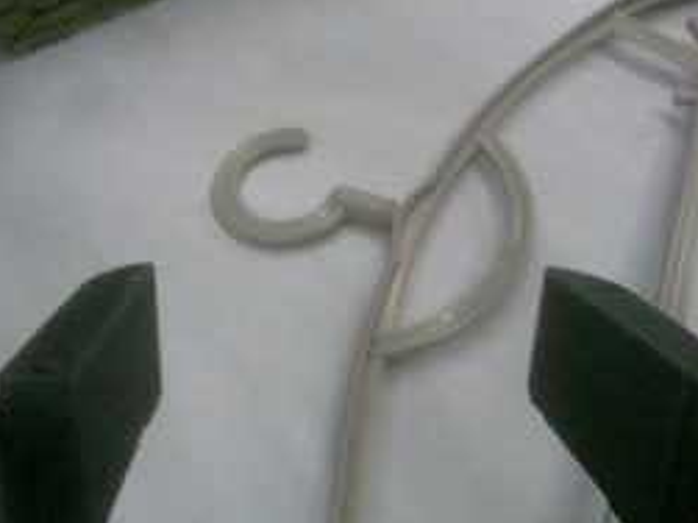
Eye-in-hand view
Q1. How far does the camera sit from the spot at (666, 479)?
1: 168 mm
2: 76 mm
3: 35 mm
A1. 2

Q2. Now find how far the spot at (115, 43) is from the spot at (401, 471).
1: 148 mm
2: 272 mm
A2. 2

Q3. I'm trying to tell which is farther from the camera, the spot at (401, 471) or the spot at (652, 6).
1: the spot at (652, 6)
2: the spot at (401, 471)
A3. 1

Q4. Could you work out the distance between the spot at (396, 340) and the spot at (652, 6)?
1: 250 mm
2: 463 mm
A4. 1

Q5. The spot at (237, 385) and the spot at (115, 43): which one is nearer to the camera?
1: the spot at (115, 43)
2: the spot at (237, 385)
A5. 2

